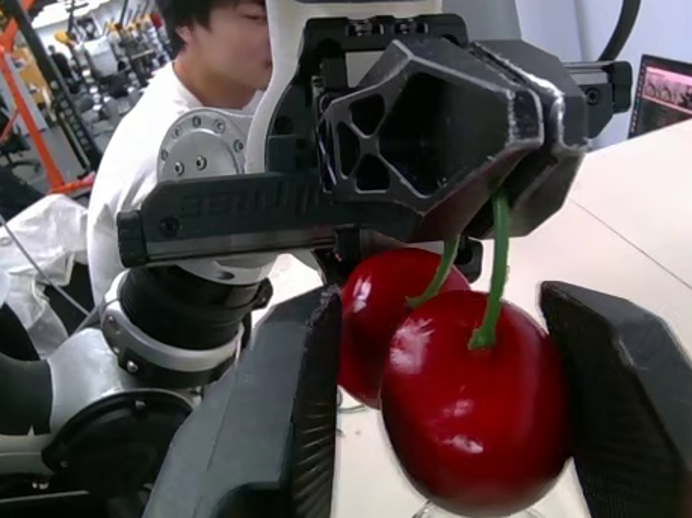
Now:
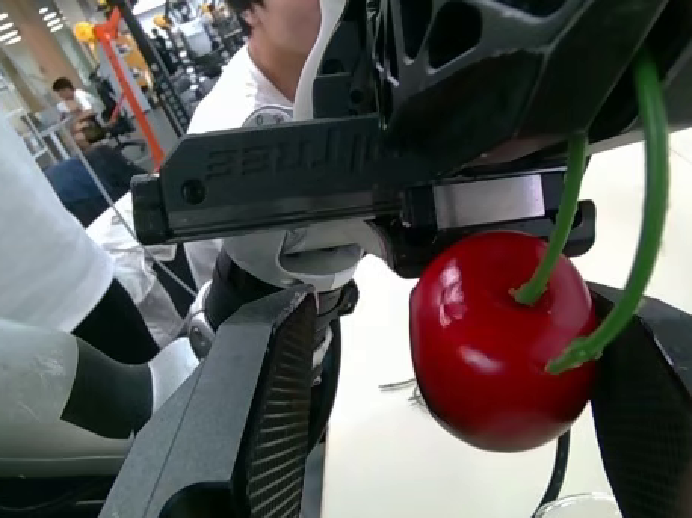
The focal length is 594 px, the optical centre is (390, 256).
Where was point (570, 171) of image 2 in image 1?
moved
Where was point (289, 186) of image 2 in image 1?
moved
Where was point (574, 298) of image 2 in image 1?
moved
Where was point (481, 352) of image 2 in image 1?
moved
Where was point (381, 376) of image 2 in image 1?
hidden
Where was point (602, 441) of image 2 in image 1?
on the gripper
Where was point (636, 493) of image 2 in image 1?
on the gripper
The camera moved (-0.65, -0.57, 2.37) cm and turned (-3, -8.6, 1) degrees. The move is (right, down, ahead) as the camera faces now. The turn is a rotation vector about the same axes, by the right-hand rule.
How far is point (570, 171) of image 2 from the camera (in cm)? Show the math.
Match in image 1: it moved, so can't triangulate
Depth ~ 6.9 cm
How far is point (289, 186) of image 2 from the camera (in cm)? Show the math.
Match in image 1: it moved, so can't triangulate
Depth ~ 10.1 cm
